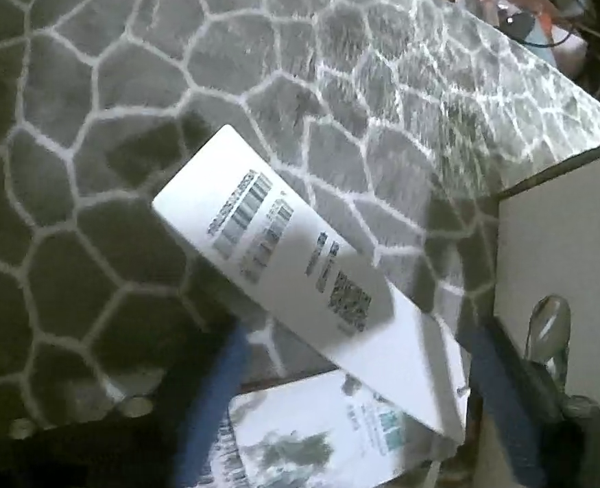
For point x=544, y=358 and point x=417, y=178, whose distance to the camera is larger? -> point x=417, y=178
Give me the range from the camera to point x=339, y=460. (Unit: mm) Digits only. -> 124
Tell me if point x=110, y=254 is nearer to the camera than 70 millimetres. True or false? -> false
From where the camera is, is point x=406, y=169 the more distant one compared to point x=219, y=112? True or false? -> true
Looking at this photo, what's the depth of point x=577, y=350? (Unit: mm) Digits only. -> 117
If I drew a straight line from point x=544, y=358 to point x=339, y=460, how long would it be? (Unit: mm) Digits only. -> 81
